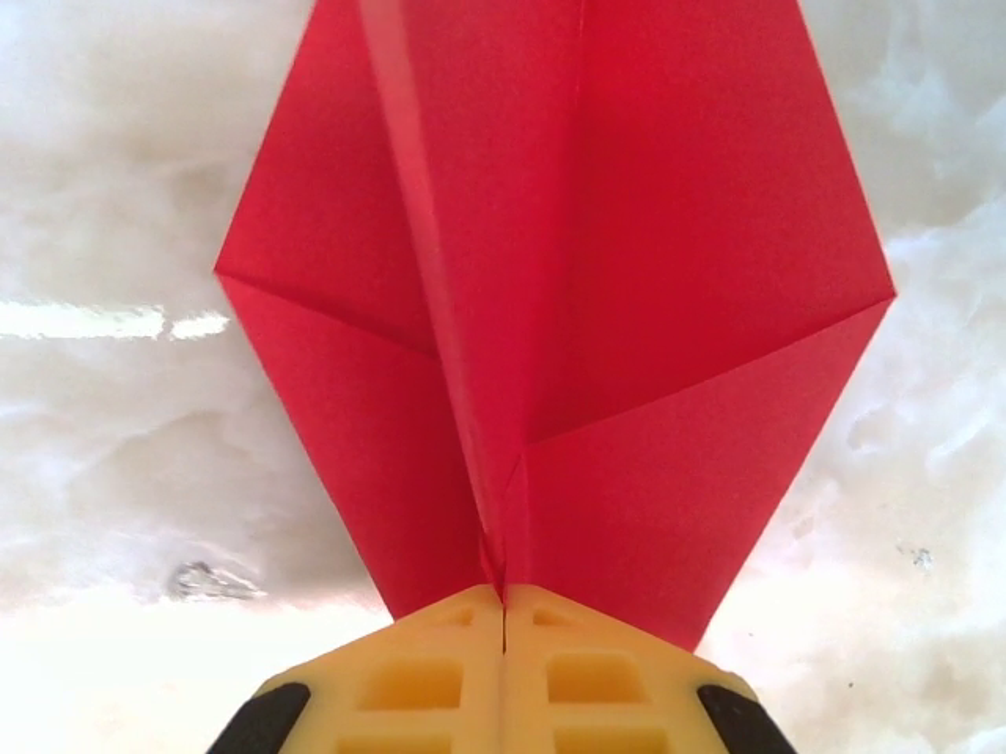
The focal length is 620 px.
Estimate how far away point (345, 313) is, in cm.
10.6
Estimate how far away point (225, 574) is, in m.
0.109
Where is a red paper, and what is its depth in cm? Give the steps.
Pixel: (554, 274)
Edges: (244, 322), (877, 322)
Apparent size = 877 - 244 = 633 px
Actual size: about 12.1 cm
Distance = focal length * actual size / apparent size = 620 * 12.1 / 633 = 11.9 cm
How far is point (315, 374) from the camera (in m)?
0.107
